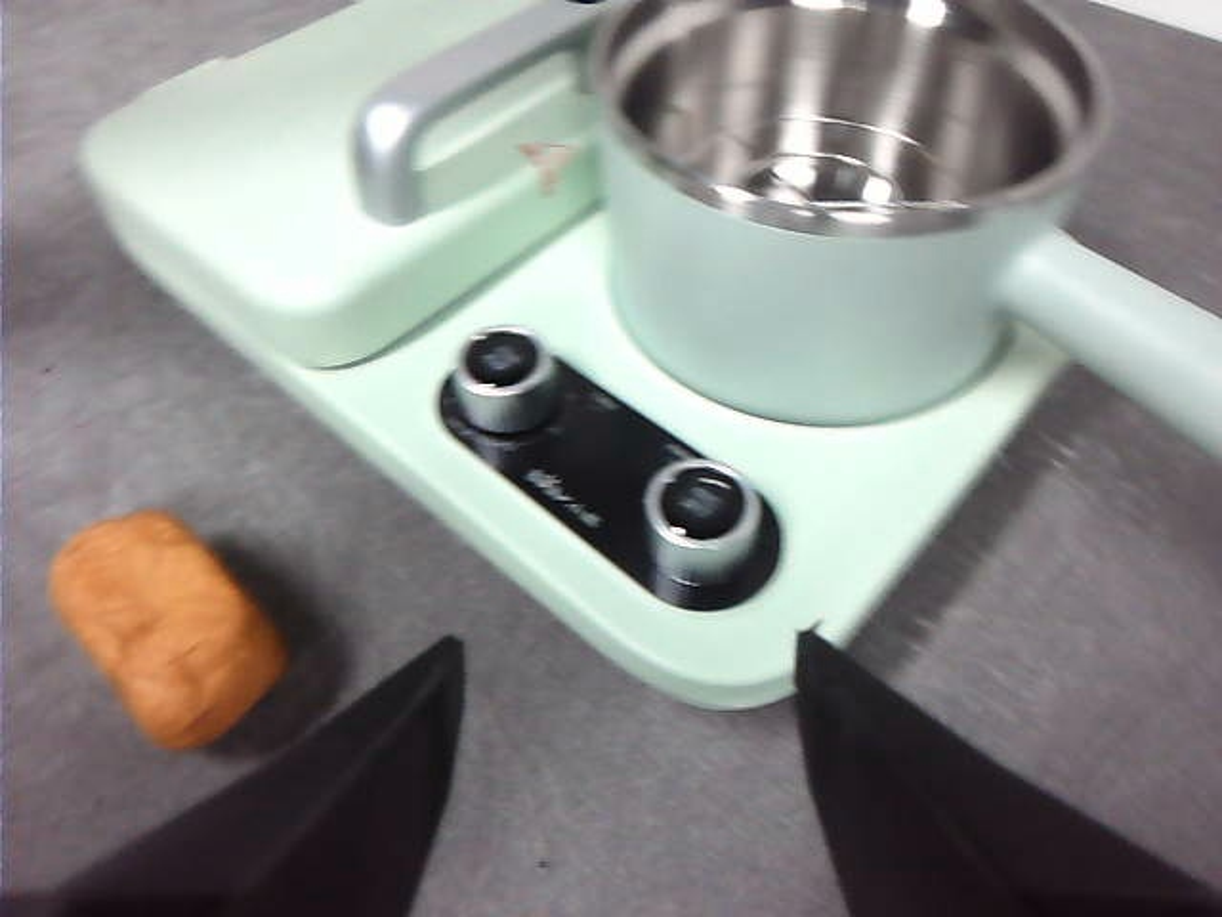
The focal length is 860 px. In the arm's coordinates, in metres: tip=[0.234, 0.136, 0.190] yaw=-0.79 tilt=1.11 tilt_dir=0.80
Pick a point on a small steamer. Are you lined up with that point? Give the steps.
Small steamer: at (842, 211)
Going straight down, the gripper lands: below the picture
Offset right in the picture ~ 0.055 m
Offset up in the picture ~ 0.140 m
Picture right, in the arm's axes = (cos(yaw), sin(yaw)) = (cos(-0.79), sin(-0.79)) = (0.704, -0.710)
Picture up, in the arm's axes = (-sin(yaw), cos(yaw)) = (0.710, 0.704)
Move = offset right * picture right + offset up * picture up = 0.055 * (0.704, -0.710) + 0.140 * (0.710, 0.704) = (0.138, 0.060) m
New position = tip + move = (0.234, 0.136) + (0.138, 0.060) = (0.372, 0.196) m
Length of the move = sqrt(0.138**2 + 0.060**2) = 0.150 m
Lined up (within 0.02 m)? 0.150 >= 0.02, so no
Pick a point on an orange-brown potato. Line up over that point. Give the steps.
Orange-brown potato: at (167, 625)
Going straight down, the gripper lands: below the picture
Offset right in the picture ~ -0.143 m
Offset up in the picture ~ 0.076 m
Picture right, in the arm's axes = (cos(yaw), sin(yaw)) = (cos(-0.79), sin(-0.79)) = (0.704, -0.710)
Picture up, in the arm's axes = (-sin(yaw), cos(yaw)) = (0.710, 0.704)
Move = offset right * picture right + offset up * picture up = -0.143 * (0.704, -0.710) + 0.076 * (0.710, 0.704) = (-0.047, 0.155) m
New position = tip + move = (0.234, 0.136) + (-0.047, 0.155) = (0.187, 0.291) m
Length of the move = sqrt((-0.047)**2 + 0.155**2) = 0.162 m
Lined up before the move (within 0.02 m)? 0.162 >= 0.02, so no
